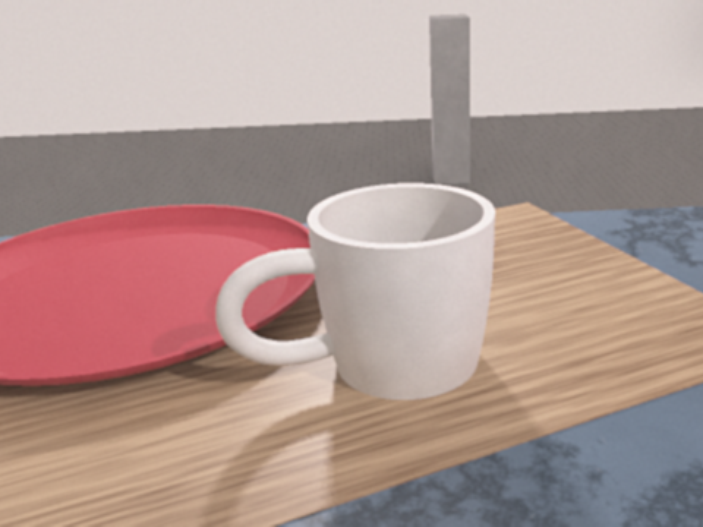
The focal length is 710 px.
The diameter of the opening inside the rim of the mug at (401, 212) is 6.9 cm.
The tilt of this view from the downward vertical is 66°.
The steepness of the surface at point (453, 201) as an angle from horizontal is 89°.
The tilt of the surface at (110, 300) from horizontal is 0°.
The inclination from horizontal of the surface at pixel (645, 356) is 0°.
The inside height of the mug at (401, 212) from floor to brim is 6.7 cm.
